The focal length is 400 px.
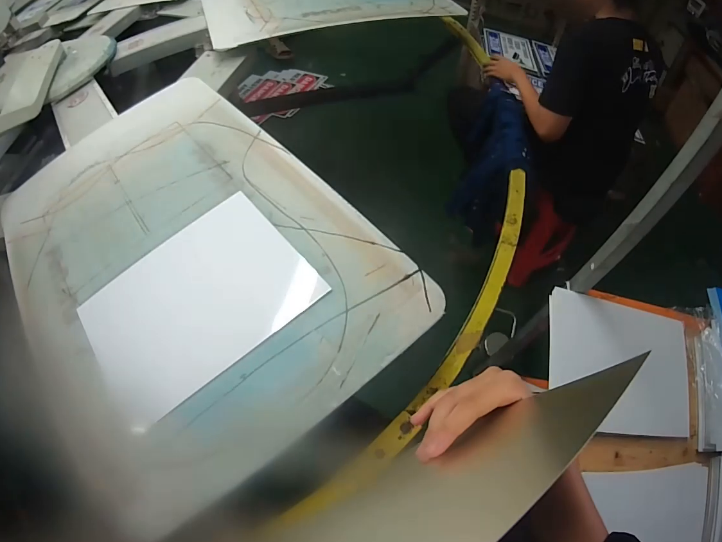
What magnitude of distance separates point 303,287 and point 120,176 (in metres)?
0.474

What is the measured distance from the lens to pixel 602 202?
144.9 centimetres

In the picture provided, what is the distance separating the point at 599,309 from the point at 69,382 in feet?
2.975

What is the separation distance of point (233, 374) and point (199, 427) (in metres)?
0.089

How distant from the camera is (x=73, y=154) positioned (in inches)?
29.19

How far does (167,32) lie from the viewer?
1041mm

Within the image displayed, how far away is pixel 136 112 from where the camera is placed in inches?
31.39

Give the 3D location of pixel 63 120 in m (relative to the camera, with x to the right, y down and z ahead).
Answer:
(-0.844, -0.444, 0.833)

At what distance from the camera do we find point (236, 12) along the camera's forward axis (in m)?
1.085

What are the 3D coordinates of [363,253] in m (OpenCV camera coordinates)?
(0.004, -0.026, 0.602)

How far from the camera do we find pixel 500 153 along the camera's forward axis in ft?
3.398

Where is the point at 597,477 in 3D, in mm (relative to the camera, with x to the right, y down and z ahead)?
(389, 328, 491)

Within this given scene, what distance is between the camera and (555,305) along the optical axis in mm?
674

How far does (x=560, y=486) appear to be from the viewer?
0.257m

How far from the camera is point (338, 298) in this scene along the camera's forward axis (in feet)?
1.826

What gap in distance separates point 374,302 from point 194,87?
0.703 meters
